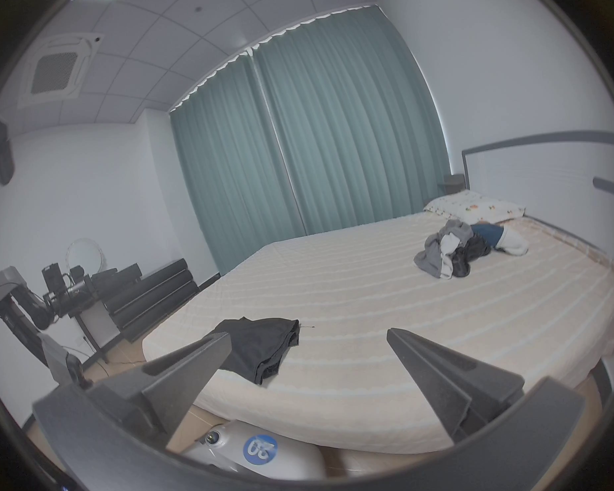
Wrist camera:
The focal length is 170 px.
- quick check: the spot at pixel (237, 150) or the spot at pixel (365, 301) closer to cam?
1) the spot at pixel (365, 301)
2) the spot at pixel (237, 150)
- 1
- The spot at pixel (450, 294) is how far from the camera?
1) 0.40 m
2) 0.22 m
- 1
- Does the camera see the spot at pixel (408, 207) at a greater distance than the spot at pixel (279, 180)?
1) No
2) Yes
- 1
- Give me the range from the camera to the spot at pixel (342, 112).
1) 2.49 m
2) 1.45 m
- 2
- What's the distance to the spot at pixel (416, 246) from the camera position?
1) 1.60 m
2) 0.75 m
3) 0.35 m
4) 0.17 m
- 2
